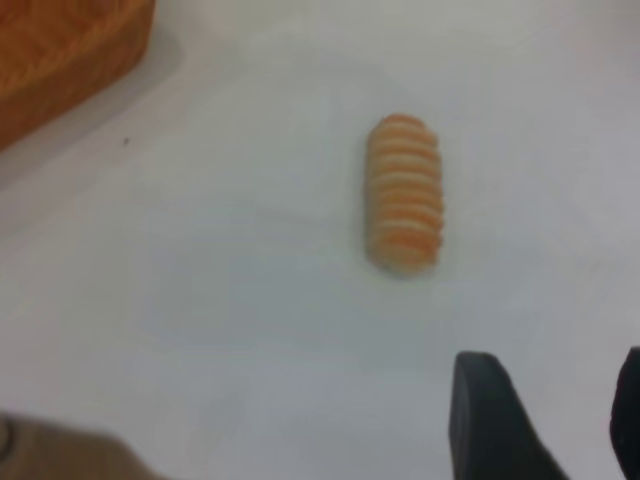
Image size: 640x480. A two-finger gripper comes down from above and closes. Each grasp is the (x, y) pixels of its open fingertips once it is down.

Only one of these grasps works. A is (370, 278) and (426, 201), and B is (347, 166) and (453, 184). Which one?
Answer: B

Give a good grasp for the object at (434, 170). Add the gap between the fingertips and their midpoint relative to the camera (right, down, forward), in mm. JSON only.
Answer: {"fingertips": [[351, 193], [450, 200]], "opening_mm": 81, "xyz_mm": [71, -39, 500]}

